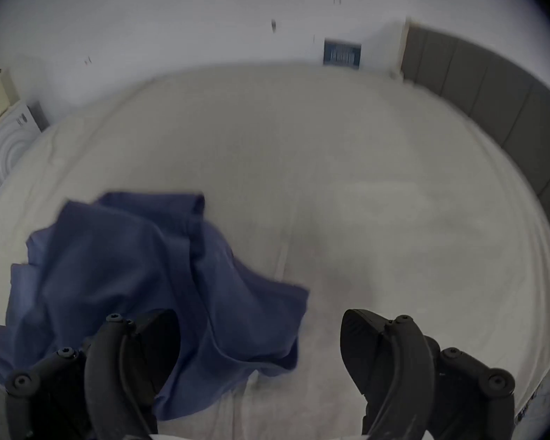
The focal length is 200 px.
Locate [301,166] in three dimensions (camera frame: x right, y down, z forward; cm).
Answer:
(3.2, -6.4, 23.1)

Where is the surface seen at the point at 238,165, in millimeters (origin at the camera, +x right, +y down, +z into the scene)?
(-43, -66, 232)

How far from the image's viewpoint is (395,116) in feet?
1.061

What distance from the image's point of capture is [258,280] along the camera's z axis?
0.146 metres

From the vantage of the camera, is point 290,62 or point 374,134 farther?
point 290,62

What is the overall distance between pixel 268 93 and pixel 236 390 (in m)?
0.482

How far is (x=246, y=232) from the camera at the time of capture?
18.1 centimetres

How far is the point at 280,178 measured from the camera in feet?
0.718

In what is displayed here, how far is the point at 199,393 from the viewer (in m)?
0.093

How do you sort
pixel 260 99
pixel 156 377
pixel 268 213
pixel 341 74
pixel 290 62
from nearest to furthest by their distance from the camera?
pixel 156 377, pixel 268 213, pixel 260 99, pixel 341 74, pixel 290 62

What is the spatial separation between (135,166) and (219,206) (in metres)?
0.168

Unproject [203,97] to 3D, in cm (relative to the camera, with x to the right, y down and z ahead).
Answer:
(-15.7, -28.1, 38.0)

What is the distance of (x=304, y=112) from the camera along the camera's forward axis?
0.313 m

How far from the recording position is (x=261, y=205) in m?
0.198

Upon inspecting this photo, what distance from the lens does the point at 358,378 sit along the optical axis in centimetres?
7.1

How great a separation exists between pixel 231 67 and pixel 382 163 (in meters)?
0.679

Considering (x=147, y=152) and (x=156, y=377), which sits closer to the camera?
(x=156, y=377)

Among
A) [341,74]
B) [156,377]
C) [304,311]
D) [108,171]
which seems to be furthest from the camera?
[341,74]

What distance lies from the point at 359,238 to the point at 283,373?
13.2 cm

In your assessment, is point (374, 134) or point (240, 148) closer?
point (240, 148)

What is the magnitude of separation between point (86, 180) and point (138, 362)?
341 millimetres

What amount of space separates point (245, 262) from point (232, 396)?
0.359ft

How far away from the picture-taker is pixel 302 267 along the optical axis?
6.39 inches
